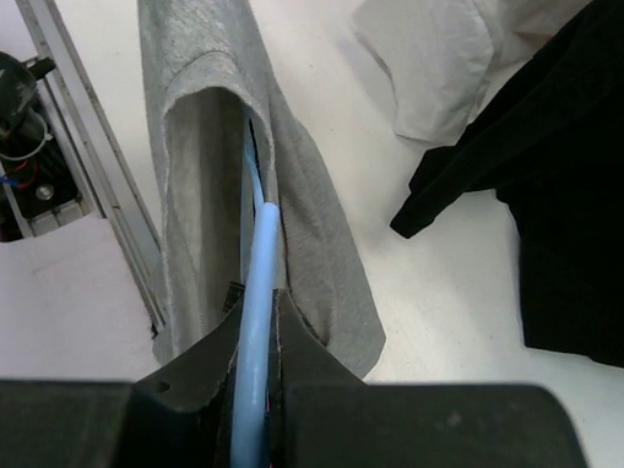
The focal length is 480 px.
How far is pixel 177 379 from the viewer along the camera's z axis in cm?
7.5

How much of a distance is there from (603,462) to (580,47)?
17.08 inches

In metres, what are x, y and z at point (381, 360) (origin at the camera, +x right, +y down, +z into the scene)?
(0.076, 0.139, 0.526)

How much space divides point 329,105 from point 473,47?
208mm

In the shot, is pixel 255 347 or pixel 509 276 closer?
pixel 255 347

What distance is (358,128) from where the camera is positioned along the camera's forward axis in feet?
1.998

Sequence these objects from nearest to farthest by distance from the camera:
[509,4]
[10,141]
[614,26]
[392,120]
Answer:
[614,26], [509,4], [10,141], [392,120]

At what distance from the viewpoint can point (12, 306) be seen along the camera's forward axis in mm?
510

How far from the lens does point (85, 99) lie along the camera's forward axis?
0.597 meters

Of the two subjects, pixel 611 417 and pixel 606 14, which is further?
pixel 611 417

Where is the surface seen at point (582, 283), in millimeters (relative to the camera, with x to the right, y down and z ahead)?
(295, 54, 534)

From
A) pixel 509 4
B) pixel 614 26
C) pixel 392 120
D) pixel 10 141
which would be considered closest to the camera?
pixel 614 26

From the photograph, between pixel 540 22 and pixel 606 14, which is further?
pixel 540 22

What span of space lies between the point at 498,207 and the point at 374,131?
177 mm

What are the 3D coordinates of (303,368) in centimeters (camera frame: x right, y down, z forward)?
(-0.2, 2.3, 8.3)

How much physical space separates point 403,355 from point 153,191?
344 mm

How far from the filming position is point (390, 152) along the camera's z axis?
60.2 cm

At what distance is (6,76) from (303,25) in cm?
37.0

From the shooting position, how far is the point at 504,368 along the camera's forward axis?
53.4 centimetres

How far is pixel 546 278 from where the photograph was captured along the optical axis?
541 mm

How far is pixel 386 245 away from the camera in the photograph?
1.857 feet

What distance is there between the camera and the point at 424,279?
0.557 meters

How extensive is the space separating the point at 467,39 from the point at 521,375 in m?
0.355
